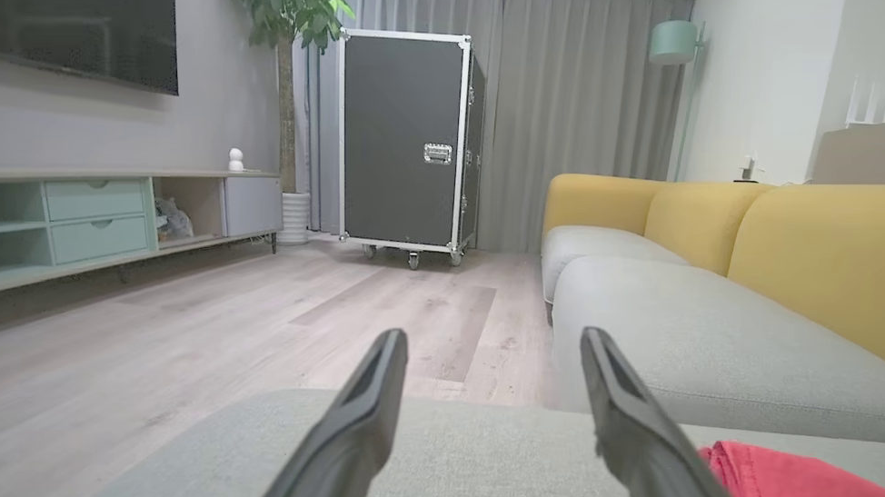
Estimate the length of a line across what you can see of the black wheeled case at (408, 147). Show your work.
True span ~ 117.0 cm
Edges: (404, 249), (413, 32)
Span in pixels = sqrt((413 - 404)**2 + (249 - 32)**2) = 217 px
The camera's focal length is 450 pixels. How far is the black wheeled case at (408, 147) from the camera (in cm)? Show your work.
Distance from the camera = focal length * true span / span in pixels = 450 * 117.0 / 217 = 242.6 cm
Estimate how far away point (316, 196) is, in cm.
369.6
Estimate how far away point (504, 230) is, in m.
3.683
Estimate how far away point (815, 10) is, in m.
1.703
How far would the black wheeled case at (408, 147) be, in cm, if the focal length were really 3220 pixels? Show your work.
Distance from the camera = focal length * true span / span in pixels = 3220 * 117.0 / 217 = 1736.1 cm
